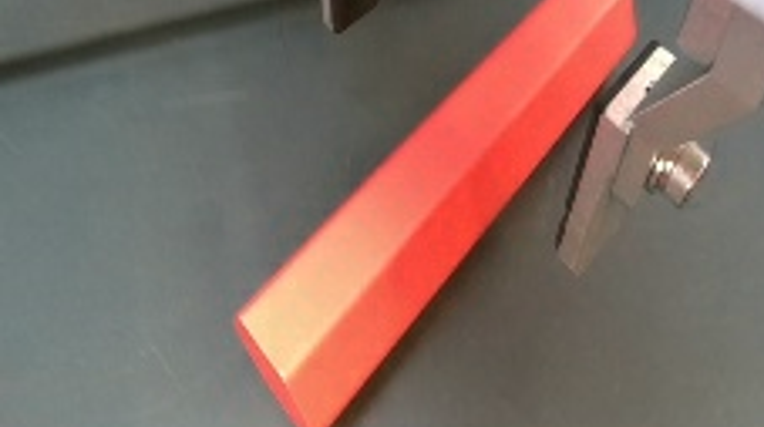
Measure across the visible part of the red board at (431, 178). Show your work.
True span ≈ 3.0 cm
Endpoints: (399, 153), (488, 224)
Apparent span = √((488 - 399)² + (224 - 153)²) = 114 px
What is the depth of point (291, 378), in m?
0.116
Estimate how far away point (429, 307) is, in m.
0.156
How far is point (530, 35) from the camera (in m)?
0.167
